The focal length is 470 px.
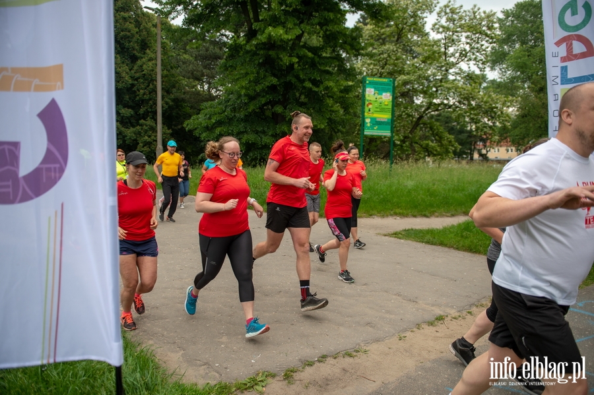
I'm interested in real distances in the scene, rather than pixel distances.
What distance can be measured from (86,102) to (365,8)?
26492mm

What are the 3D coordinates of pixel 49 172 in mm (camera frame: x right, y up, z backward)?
(-1305, 132, -2494)

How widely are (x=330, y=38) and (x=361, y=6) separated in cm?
269

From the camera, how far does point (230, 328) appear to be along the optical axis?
4.79 m

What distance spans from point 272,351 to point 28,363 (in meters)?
2.19

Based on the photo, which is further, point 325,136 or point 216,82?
point 325,136

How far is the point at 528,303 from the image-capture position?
239cm

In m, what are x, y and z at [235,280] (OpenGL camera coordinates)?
(-0.85, -1.16, -6.61)

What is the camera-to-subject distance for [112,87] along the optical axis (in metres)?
2.50

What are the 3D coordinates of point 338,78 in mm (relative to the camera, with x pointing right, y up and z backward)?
(2445, 6970, -27641)

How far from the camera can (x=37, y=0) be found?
8.08 feet

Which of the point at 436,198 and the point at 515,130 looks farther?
the point at 515,130

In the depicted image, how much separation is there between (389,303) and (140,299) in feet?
9.46

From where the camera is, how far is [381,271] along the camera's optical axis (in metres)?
7.27

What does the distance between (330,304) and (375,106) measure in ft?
38.5

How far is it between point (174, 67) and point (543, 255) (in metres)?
43.2

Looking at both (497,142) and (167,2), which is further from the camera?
(497,142)

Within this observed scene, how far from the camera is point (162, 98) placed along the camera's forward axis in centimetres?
4069

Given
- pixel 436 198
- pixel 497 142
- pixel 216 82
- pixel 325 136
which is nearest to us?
pixel 436 198

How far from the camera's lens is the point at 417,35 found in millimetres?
34344

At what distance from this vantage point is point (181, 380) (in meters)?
3.58

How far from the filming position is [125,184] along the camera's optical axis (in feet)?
15.8

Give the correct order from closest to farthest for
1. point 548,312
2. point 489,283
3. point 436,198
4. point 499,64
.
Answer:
point 548,312 < point 489,283 < point 436,198 < point 499,64
